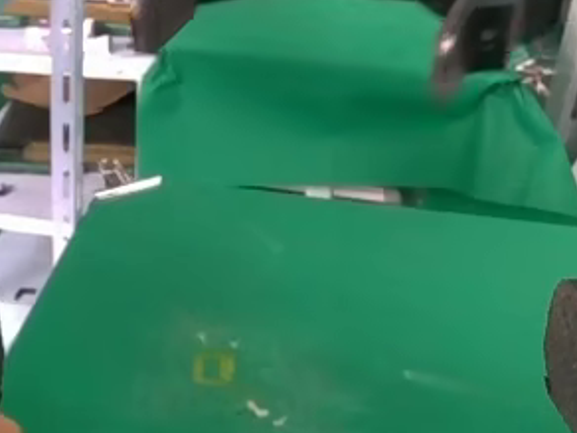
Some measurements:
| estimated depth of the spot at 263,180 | 137.9 centimetres |
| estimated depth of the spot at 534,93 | 131.7 centimetres |
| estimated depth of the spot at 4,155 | 162.4 centimetres |
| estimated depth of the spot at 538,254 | 83.6 centimetres |
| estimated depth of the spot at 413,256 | 80.7 centimetres |
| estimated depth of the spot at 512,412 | 64.4 centimetres |
